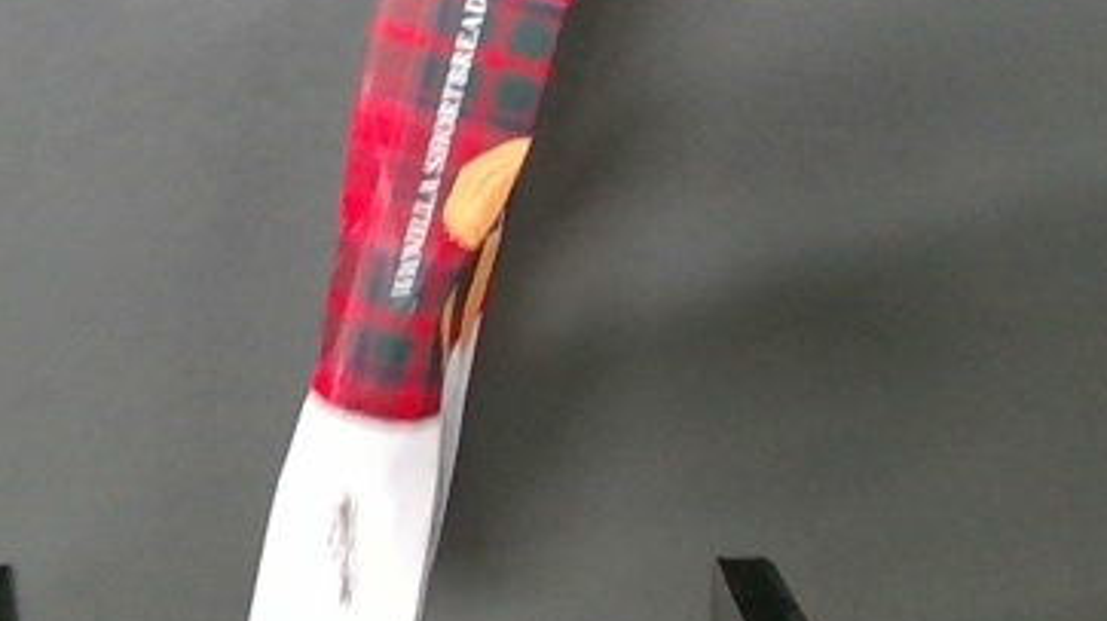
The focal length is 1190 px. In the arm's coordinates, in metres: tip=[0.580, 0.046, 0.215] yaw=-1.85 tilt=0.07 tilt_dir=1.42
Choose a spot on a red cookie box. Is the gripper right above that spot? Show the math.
Red cookie box: pixel (423, 270)
Going straight down, the gripper lands at: (421, 346)
Gap right in the image ≈ 0.000 m
Gap up in the image ≈ 0.018 m
Image right, in the arm's axes = (cos(yaw), sin(yaw)) = (cos(-1.85), sin(-1.85)) = (-0.276, -0.961)
Image up, in the arm's axes = (-sin(yaw), cos(yaw)) = (0.961, -0.276)
Move = gap right * image right + gap up * image up = 0.000 * (-0.276, -0.961) + 0.018 * (0.961, -0.276) = (0.017, -0.005) m
Goal = tip + move = (0.580, 0.046) + (0.017, -0.005) = (0.597, 0.041) m
Length of the move = sqrt(0.017^2 + (-0.005)^2) = 0.018 m
Lined up (within 0.02 m)? 0.018 < 0.02, so yes
